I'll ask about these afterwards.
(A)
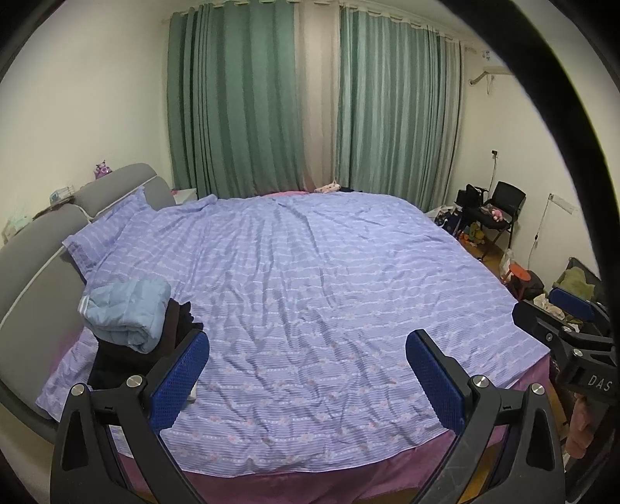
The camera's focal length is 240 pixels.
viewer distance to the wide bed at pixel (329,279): 83 cm.
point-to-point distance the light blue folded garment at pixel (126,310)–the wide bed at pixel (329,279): 64 cm.
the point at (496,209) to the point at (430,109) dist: 132 cm.
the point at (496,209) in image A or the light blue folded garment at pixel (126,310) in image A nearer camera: The light blue folded garment at pixel (126,310) in image A.
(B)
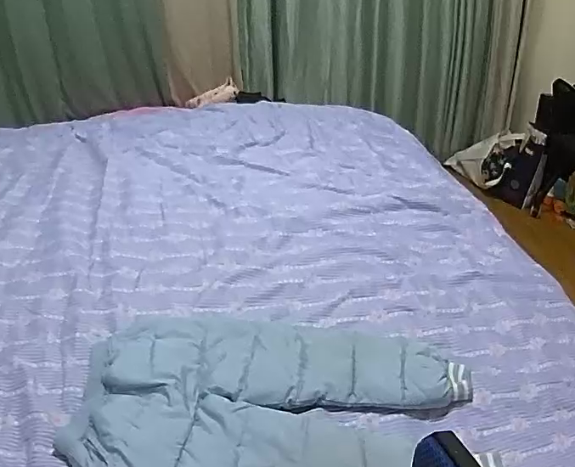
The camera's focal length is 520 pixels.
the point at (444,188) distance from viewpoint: 123 cm.
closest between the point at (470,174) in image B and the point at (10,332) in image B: The point at (10,332) in image B.
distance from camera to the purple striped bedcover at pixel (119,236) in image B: 90 cm.
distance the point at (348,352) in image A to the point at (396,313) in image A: 22 cm.
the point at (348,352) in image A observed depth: 59 cm.
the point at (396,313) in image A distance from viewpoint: 70 cm.
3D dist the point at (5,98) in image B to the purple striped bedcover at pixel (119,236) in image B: 179 cm.
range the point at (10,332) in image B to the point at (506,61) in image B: 267 cm.
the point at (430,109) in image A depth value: 199 cm.
